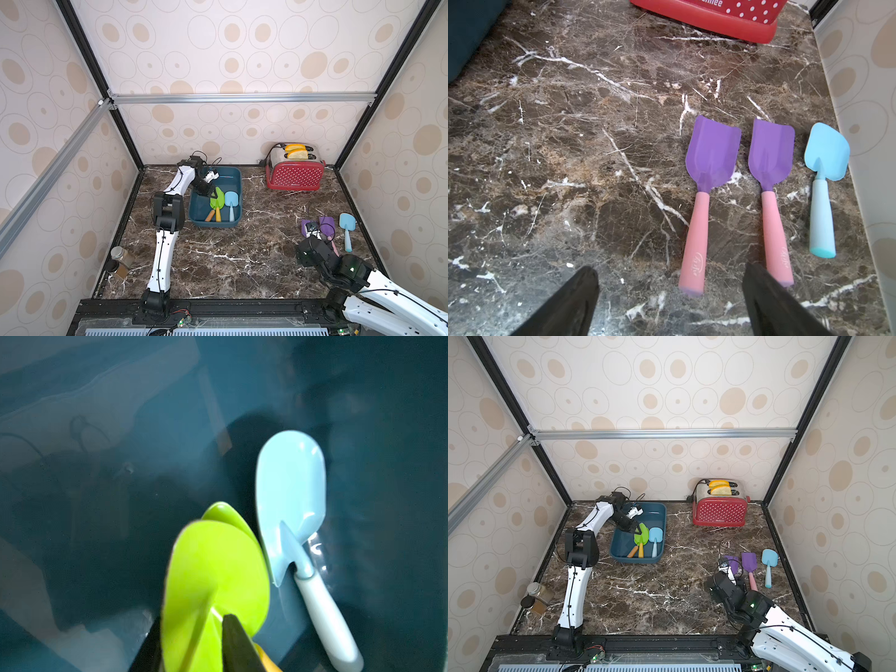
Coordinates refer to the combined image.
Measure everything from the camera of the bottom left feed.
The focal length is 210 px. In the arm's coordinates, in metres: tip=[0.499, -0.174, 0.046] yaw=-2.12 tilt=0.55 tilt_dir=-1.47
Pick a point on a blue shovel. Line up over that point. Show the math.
Blue shovel: at (291, 490)
Where the gripper would land: (177, 598)
Offset right in the image ≈ 0.068 m
Offset up in the image ≈ 0.055 m
Image right, in the arm's axes = (cos(yaw), sin(yaw)) = (cos(-2.12), sin(-2.12)) = (-0.522, -0.853)
Image up, in the arm's axes = (-sin(yaw), cos(yaw)) = (0.853, -0.522)
Move = offset right * image right + offset up * image up = 0.068 * (-0.522, -0.853) + 0.055 * (0.853, -0.522) = (0.011, -0.087) m
New position = tip + move = (0.499, -0.174) + (0.011, -0.087) = (0.510, -0.261) m
Length of the move = sqrt(0.011^2 + (-0.087)^2) = 0.088 m
Lined up already (within 0.02 m)? 0.088 >= 0.02, so no
